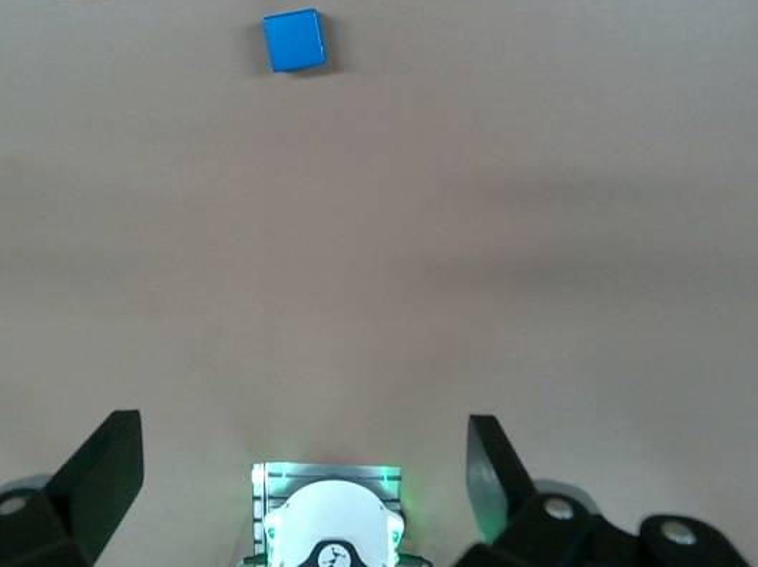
A gripper closing on the blue block near (294,33) needs an opening of about 5.0 cm.
In camera coordinates, the blue block near (294,33) has a depth of 50.7 cm.
